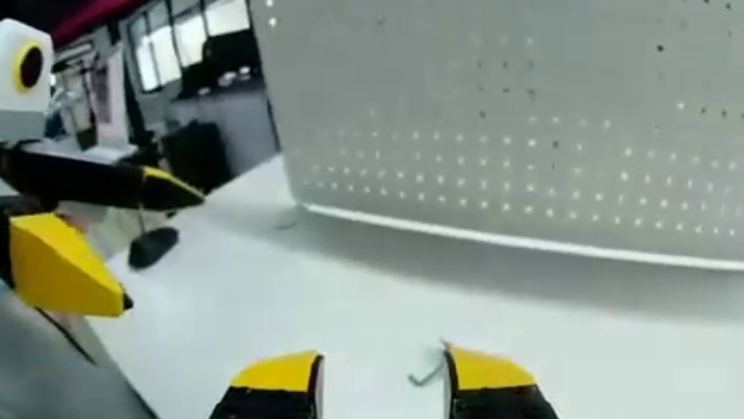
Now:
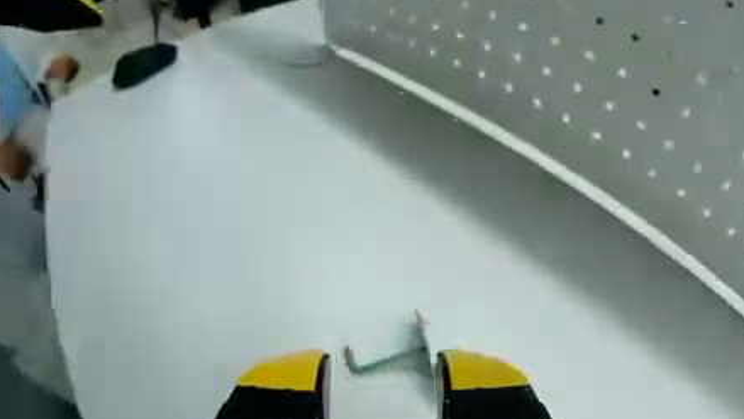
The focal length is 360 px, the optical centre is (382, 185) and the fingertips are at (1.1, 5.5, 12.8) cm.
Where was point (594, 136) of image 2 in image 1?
[546, 212]
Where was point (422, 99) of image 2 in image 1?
[393, 222]
